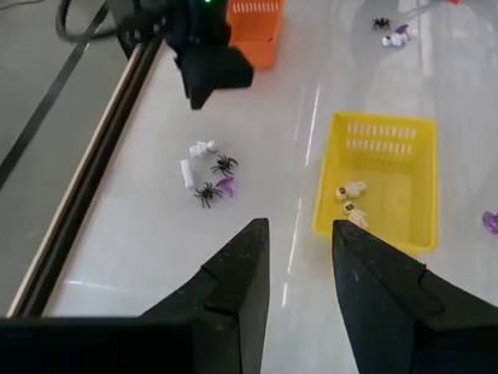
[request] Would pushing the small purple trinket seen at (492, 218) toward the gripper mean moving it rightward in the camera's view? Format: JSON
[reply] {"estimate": "no"}
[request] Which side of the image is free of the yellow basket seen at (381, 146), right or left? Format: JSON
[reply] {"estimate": "left"}
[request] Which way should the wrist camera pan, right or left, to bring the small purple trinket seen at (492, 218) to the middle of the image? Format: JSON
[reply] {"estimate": "right"}
